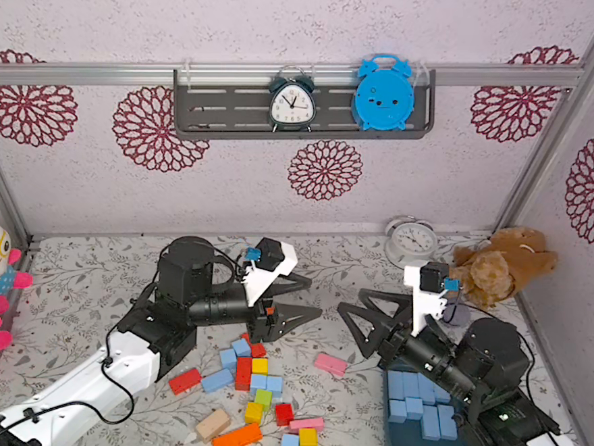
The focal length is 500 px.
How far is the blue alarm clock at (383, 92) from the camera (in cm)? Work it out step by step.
Edge pixels: (383, 55), (383, 130)
Real size ~ 14.3 cm
Apparent size = 130 - 55 = 75 px
Distance from the camera = focal length * real size / apparent size = 500 * 14.3 / 75 = 95.3 cm
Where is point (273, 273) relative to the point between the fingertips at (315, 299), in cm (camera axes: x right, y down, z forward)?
-6.5, -3.5, -8.6
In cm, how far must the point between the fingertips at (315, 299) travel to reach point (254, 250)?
14.8
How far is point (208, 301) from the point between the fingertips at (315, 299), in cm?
15.9
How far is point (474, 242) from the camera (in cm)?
123.3
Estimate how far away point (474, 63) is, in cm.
95.0
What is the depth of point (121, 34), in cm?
90.6
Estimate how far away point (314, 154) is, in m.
1.120
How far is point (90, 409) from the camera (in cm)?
48.7
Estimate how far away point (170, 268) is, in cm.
59.3
